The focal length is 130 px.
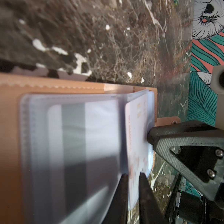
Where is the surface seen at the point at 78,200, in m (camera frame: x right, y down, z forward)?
(-0.017, 0.044, 0.073)

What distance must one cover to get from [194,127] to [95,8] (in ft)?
0.487

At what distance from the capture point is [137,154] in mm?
118

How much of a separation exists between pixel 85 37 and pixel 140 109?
0.237ft

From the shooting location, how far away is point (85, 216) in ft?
0.252

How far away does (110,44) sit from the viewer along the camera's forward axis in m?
0.092

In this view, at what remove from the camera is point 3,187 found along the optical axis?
0.053m

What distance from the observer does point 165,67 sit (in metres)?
0.204

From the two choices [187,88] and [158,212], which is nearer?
[158,212]

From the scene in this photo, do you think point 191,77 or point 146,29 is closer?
point 146,29

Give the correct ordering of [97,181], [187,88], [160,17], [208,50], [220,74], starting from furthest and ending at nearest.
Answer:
[208,50] > [187,88] > [160,17] > [220,74] > [97,181]

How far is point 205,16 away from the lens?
0.497m

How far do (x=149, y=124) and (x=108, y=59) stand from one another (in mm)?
83

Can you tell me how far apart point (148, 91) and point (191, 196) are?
356mm

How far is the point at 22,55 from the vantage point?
0.180 ft

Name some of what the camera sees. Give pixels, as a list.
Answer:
- striped card (73, 145)

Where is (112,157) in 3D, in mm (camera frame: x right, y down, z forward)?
(1, 30, 92)

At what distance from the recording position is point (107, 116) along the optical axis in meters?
0.085
